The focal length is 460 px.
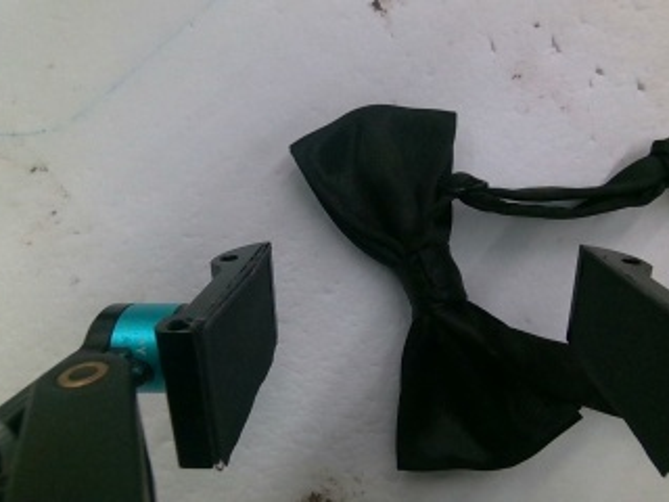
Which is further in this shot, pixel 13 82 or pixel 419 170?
pixel 13 82

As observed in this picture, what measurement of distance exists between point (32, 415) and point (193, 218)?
0.08 m

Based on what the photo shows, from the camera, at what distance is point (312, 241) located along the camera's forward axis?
5.20 inches

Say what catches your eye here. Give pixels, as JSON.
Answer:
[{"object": "black satin bow tie", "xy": [437, 304]}]

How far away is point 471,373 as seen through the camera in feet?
0.36

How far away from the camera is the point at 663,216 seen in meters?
0.13

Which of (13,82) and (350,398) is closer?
(350,398)

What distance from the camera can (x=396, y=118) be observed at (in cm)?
12.6

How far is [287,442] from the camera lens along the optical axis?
0.12 meters

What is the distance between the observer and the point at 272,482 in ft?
0.40

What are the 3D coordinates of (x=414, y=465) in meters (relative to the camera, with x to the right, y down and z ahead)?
(0.020, 0.054, 0.112)

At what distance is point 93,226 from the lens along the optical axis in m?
0.14

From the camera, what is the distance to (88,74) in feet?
0.48

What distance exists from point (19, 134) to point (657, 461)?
6.90 inches

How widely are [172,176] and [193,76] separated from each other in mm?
33

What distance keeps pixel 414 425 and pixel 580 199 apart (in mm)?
75

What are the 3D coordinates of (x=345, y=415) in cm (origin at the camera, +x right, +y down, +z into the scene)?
(0.3, 4.4, 12.3)
